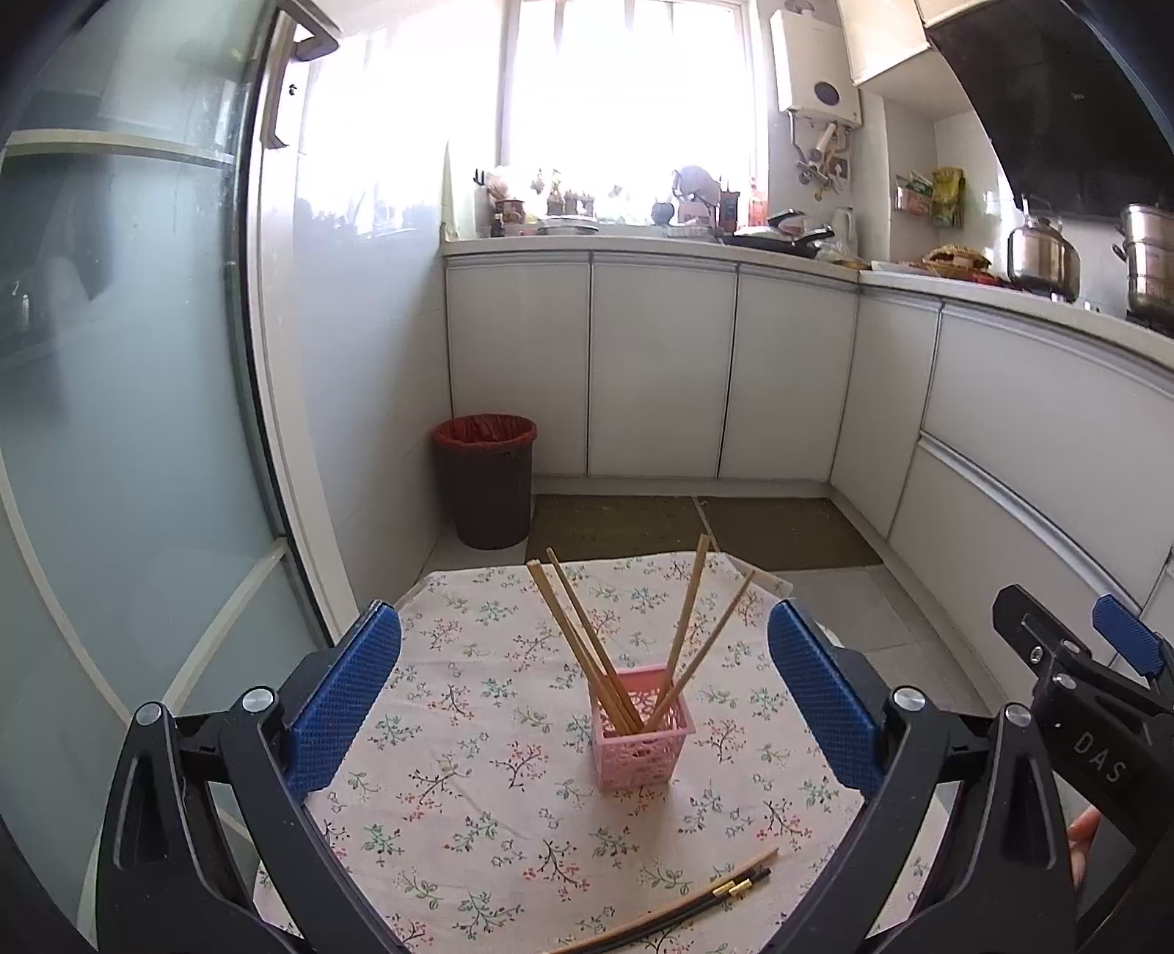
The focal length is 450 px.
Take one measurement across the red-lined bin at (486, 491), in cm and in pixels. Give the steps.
Physical span ≈ 37.5 cm
Edges: (480, 549), (485, 413)
Apparent span = √((485 − 480)² + (549 − 413)²) = 136 px
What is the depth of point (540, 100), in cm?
137.0
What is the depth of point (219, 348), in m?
0.273
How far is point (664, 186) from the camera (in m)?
1.517
